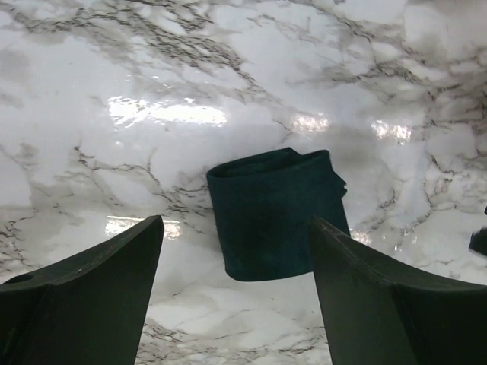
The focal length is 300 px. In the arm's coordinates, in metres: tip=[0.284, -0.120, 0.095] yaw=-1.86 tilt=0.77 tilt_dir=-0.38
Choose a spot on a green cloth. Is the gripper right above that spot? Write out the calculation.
Green cloth: at (268, 194)
Going straight down, the gripper lands at: (230, 211)
Offset right in the picture ≈ 0.022 m
Offset up in the picture ≈ 0.012 m
Picture right, in the arm's axes = (cos(yaw), sin(yaw)) = (cos(-1.86), sin(-1.86)) = (-0.285, -0.958)
Picture up, in the arm's axes = (-sin(yaw), cos(yaw)) = (0.958, -0.285)
Move = offset right × picture right + offset up × picture up = 0.022 × (-0.285, -0.958) + 0.012 × (0.958, -0.285) = (0.005, -0.024) m
Goal = tip + move = (0.284, -0.120) + (0.005, -0.024) = (0.289, -0.144) m
Length of the move = √(0.005² + (-0.024)²) = 0.025 m
Lined up (within 0.02 m)? 0.025 ≥ 0.02, so no
